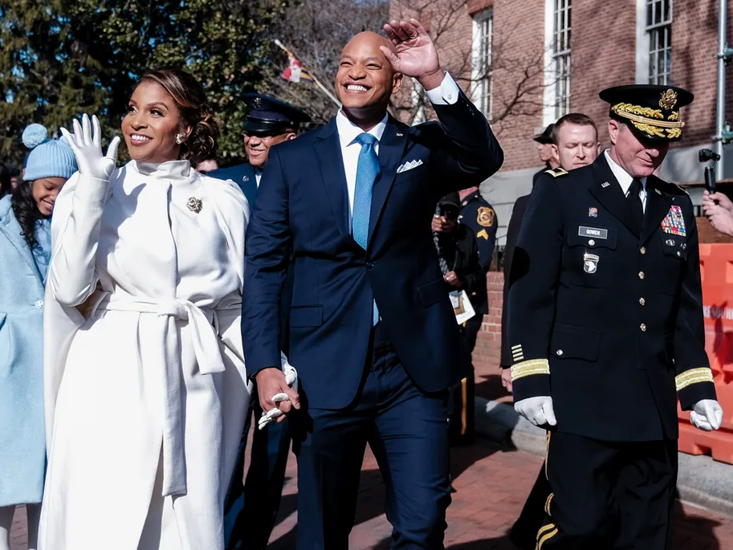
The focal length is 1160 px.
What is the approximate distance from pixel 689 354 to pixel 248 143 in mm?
2556

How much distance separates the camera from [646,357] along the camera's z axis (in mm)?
4068

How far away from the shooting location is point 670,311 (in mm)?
4162

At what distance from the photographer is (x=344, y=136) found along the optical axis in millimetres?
3737

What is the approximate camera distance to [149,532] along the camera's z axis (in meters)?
3.53

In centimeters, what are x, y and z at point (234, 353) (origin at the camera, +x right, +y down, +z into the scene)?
(-44, 26, 384)

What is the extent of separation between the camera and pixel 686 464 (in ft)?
23.6

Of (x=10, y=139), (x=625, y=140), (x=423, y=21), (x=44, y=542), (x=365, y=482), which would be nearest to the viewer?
(x=44, y=542)

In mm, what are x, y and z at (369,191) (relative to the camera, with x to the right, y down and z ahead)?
(10, -262, 3644)

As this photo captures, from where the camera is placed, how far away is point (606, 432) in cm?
398

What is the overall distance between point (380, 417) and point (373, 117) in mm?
962

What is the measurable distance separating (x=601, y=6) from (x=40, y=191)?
15558 mm

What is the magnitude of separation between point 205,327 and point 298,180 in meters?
0.55

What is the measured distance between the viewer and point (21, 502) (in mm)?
4954

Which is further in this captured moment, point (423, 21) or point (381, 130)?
point (423, 21)

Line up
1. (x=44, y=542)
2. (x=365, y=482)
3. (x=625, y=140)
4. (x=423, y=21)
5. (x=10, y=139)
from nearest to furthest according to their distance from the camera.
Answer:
(x=44, y=542), (x=625, y=140), (x=365, y=482), (x=423, y=21), (x=10, y=139)

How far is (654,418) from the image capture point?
400cm

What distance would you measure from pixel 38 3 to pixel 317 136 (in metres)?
24.6

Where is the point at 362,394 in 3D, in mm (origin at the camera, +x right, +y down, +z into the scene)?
(-13, 370, 3577)

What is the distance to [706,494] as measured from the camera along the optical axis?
22.3ft

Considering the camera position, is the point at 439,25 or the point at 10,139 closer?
the point at 439,25

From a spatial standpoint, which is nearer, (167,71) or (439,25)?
(167,71)

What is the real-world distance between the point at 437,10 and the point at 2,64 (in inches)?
417
